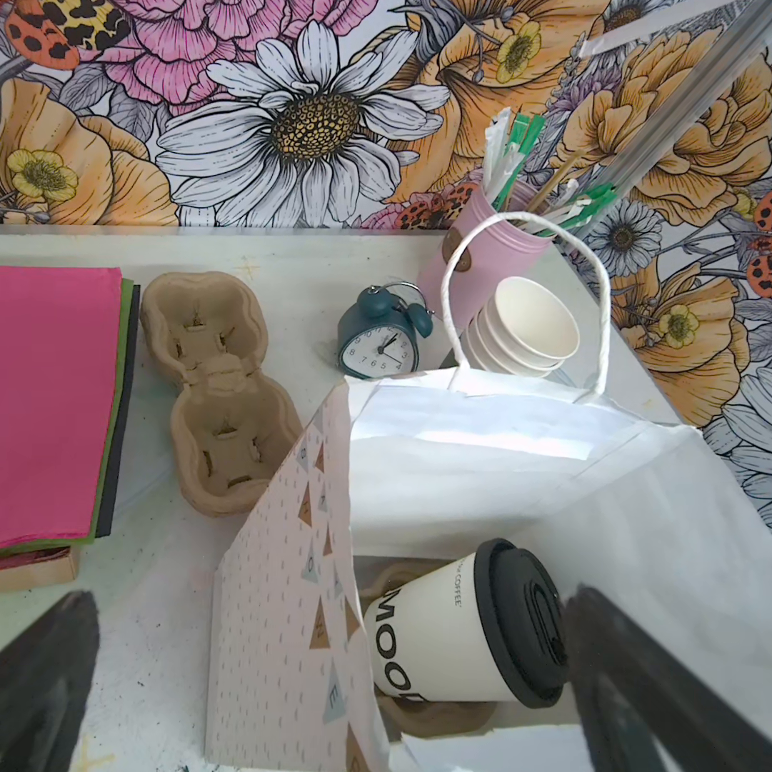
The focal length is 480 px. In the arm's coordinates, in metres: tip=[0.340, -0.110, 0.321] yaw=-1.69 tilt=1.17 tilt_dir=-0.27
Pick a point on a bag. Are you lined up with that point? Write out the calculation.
Bag: at (483, 445)
Where the gripper would land if it went straight down: (178, 724)
Error right in the image ≈ 0.120 m
Error up in the image ≈ 0.103 m
Image right, in the arm's axes = (cos(yaw), sin(yaw)) = (cos(-1.69), sin(-1.69)) = (-0.119, -0.993)
Image up, in the arm's axes = (-sin(yaw), cos(yaw)) = (0.993, -0.119)
Move = error right × image right + error up × image up = 0.120 × (-0.119, -0.993) + 0.103 × (0.993, -0.119) = (0.088, -0.131) m
New position = tip + move = (0.340, -0.110) + (0.088, -0.131) = (0.428, -0.241) m
Length of the move = √(0.088² + (-0.131)²) = 0.158 m
Lined up (within 0.02 m)? 0.158 ≥ 0.02, so no
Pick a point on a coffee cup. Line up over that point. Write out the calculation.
Coffee cup: at (454, 629)
Where the gripper would land if it went straight down: (178, 724)
Error right in the image ≈ 0.142 m
Error up in the image ≈ 0.037 m
Image right, in the arm's axes = (cos(yaw), sin(yaw)) = (cos(-1.69), sin(-1.69)) = (-0.119, -0.993)
Image up, in the arm's axes = (-sin(yaw), cos(yaw)) = (0.993, -0.119)
Move = error right × image right + error up × image up = 0.142 × (-0.119, -0.993) + 0.037 × (0.993, -0.119) = (0.020, -0.145) m
New position = tip + move = (0.340, -0.110) + (0.020, -0.145) = (0.360, -0.255) m
Length of the move = √(0.020² + (-0.145)²) = 0.146 m
Already lined up (within 0.02 m)? 0.146 ≥ 0.02, so no
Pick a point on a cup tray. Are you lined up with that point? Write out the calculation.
Cup tray: at (223, 394)
Where the gripper would land if it went straight down: (178, 724)
Error right in the image ≈ -0.007 m (measured parallel to the ground, though from here the point appears right of the landing spot)
Error up in the image ≈ 0.206 m
Image right, in the arm's axes = (cos(yaw), sin(yaw)) = (cos(-1.69), sin(-1.69)) = (-0.119, -0.993)
Image up, in the arm's axes = (-sin(yaw), cos(yaw)) = (0.993, -0.119)
Move = error right × image right + error up × image up = -0.007 × (-0.119, -0.993) + 0.206 × (0.993, -0.119) = (0.205, -0.018) m
New position = tip + move = (0.340, -0.110) + (0.205, -0.018) = (0.545, -0.128) m
Length of the move = √(0.205² + (-0.018)²) = 0.206 m
Lined up (within 0.02 m)? 0.206 ≥ 0.02, so no
